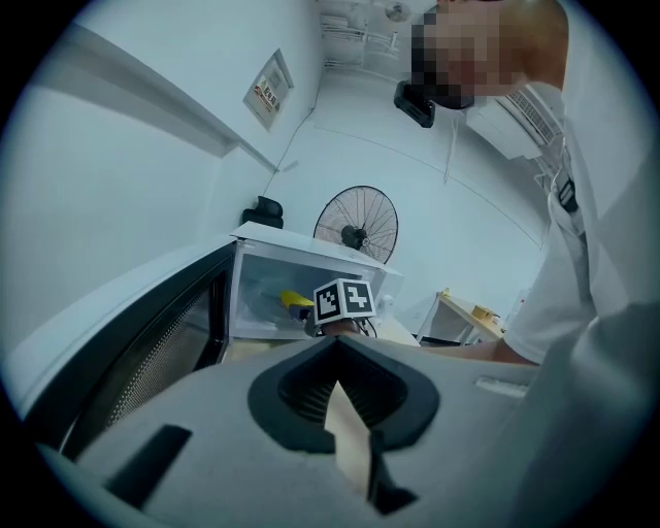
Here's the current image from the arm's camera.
The depth of point column 295, row 192 exceeds that of the corn at column 296, row 300 by 122.1 cm.
Of point column 225, row 207 and the microwave at column 269, row 289, the more remote from the camera is point column 225, row 207.
In this photo, of point column 406, row 137 and point column 377, row 293, the more distant one is point column 406, row 137.
The estimated depth of point column 259, row 340 from the camera is 34.8 cm.
Looking through the camera, point column 256, row 252 is about 27.6 cm away.
Point column 449, row 212 is at a depth of 154.5 cm.
A straight line from the microwave at column 269, row 289 to the corn at column 296, row 300 would be 19.3 cm long.
